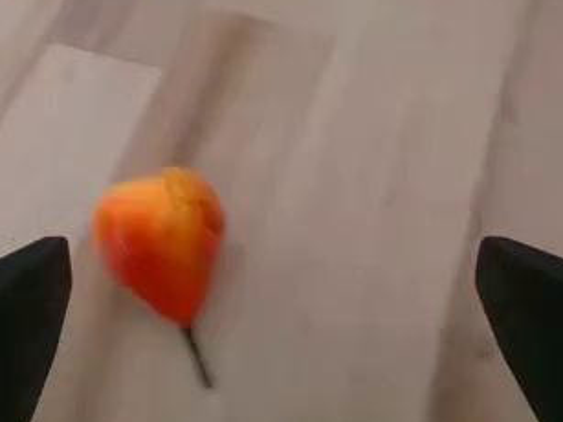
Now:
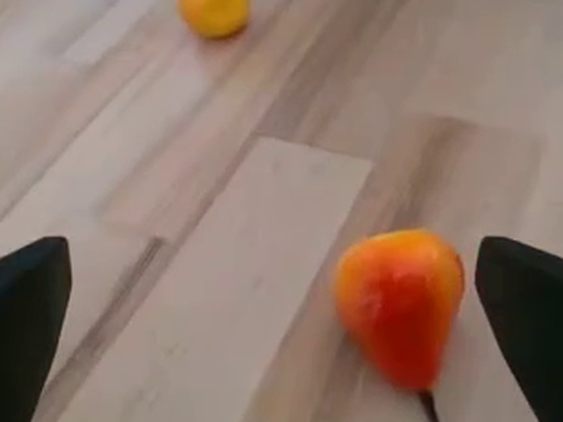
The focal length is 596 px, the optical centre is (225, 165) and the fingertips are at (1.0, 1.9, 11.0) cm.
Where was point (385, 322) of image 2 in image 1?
[145, 265]
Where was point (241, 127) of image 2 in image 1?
[31, 30]
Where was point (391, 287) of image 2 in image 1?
[148, 231]
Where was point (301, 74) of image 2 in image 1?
out of view
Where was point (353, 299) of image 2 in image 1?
[114, 243]
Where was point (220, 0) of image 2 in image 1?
out of view
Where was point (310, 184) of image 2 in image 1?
[99, 98]
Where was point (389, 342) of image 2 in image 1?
[151, 282]
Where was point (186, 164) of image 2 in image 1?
out of view
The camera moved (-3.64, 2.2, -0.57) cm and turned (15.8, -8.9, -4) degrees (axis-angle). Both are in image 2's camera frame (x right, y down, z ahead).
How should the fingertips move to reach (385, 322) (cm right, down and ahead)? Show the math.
Same point in image 1: (145, 265)
Lens distortion: small
Without the rotation = (145, 265) rotated by (-15.8, 8.9, 4) degrees = (222, 442)
Shift in x = 222 − 385 = -163 px
Pixels from centre = 222 − 225 = -3 px
Depth = (focal length × move right − pixels from centre × move ahead) ÷ shift = (596 × (-3.64) − (-3) × (-0.57)) ÷ (-163) = (-2169.44 − 1.71) ÷ (-163) = -2171.15 ÷ (-163) = 13.3 cm
Right of the camera = (x − centre x) × depth ÷ focal length = (385 − 225) × 13.3 ÷ 596 = 3.6 cm
Down from the camera = (y − centre y) × depth ÷ focal length = (322 − 165) × 13.3 ÷ 596 = 3.5 cm
Offset = (right, down, depth) − fingertips = (3.6, 3.5, 13.3) − (1.0, 1.9, 11.0) = (2.6, 1.6, 2.3) cm
Is that point where the fingertips would close? no
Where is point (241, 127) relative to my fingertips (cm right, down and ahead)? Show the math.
Same point in image 1: (31, 30)
Lens distortion: small
Without the rotation = (31, 30) rotated by (-15.8, 8.9, 4) degrees = (137, 189)
Shift in x = 137 − 241 = -104 px
Pixels from centre = 137 − 225 = -88 px
Depth = (focal length × move right − pixels from centre × move ahead) ÷ shift = (596 × (-3.64) − (-88) × (-0.57)) ÷ (-104) = (-2169.44 − 50.16) ÷ (-104) = -2219.6 ÷ (-104) = 21.3 cm
Right of the camera = (x − centre x) × depth ÷ focal length = (241 − 225) × 21.3 ÷ 596 = 0.6 cm
Down from the camera = (y − centre y) × depth ÷ focal length = (127 − 165) × 21.3 ÷ 596 = -1.4 cm
Offset = (right, down, depth) − fingertips = (0.6, -1.4, 21.3) − (1.0, 1.9, 11.0) = (-0.4, -3.3, 10.3) cm
Is that point where the fingertips would close? no
